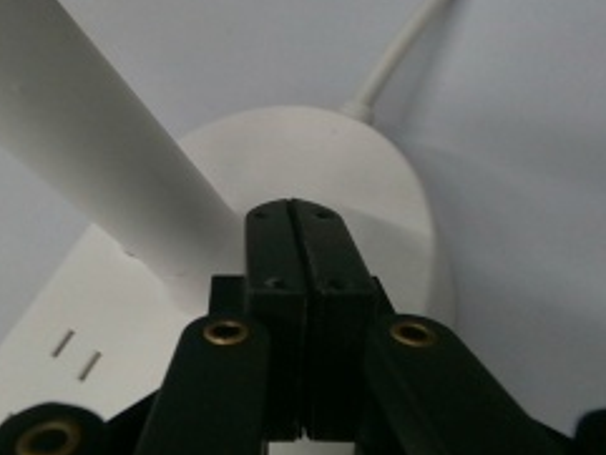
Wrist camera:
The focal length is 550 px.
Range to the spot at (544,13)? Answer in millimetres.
About 176 millimeters

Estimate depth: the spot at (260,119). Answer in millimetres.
About 152 millimeters

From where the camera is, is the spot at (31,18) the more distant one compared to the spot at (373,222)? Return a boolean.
False

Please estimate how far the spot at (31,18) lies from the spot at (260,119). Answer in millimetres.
About 87 millimeters

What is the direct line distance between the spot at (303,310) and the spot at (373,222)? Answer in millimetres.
About 53 millimeters

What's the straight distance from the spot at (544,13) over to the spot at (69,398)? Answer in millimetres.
About 175 millimeters

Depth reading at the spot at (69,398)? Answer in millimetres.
About 126 millimeters

